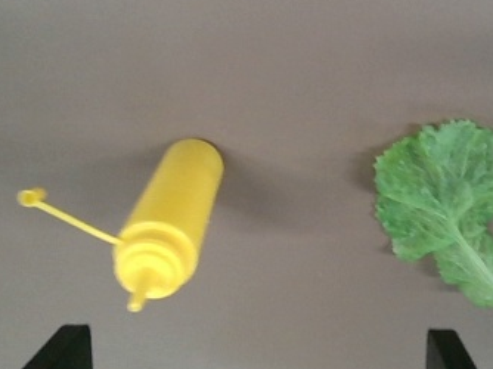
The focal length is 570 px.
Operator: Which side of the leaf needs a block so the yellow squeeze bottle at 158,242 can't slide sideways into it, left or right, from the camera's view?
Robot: Left.
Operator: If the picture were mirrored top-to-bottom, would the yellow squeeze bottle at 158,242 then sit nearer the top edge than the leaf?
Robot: Yes.
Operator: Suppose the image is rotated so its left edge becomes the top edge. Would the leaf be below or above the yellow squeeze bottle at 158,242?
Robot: Below.
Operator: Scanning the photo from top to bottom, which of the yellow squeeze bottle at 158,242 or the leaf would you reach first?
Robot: The leaf.
